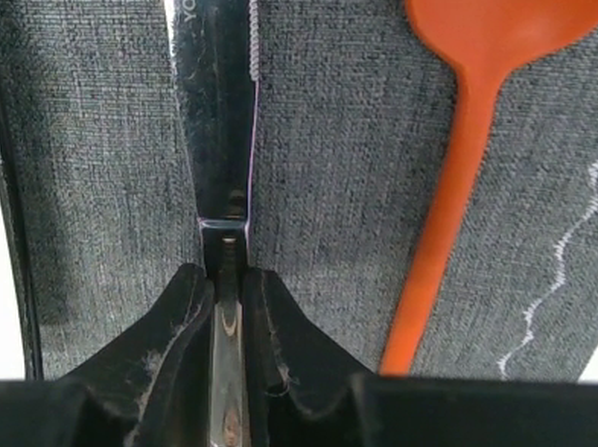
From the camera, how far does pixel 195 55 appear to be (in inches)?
4.38

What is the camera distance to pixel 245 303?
12.4cm

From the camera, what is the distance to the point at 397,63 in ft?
0.41

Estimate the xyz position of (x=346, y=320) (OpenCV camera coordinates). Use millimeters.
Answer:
(13, 26, 167)

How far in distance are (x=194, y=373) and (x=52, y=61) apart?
6.8 cm

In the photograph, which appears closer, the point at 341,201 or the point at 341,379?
the point at 341,379

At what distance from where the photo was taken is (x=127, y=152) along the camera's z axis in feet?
0.43

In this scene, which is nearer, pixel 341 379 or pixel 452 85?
pixel 341 379

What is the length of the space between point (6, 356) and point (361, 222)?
0.330 ft

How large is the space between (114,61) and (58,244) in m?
0.05

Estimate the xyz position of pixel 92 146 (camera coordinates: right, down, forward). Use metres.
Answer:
(-0.046, -0.017, 0.128)

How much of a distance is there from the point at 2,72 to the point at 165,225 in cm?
5.0

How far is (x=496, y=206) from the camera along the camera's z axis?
0.15 metres

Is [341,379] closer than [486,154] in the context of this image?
Yes

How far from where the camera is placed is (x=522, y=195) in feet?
0.48

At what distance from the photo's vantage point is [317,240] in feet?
0.49

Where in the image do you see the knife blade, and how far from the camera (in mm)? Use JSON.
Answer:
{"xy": [215, 73], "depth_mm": 113}

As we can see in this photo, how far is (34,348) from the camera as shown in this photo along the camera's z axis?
0.447 ft
